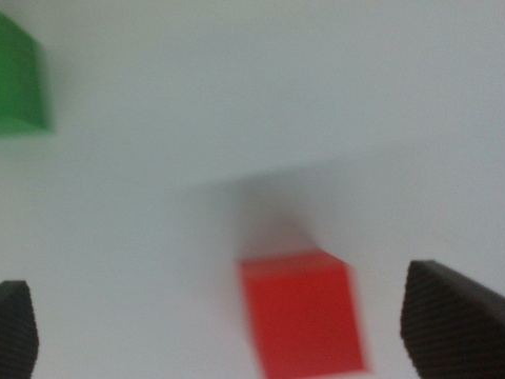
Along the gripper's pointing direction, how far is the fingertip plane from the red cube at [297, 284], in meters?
0.079m
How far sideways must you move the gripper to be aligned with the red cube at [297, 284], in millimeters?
Right: 39mm
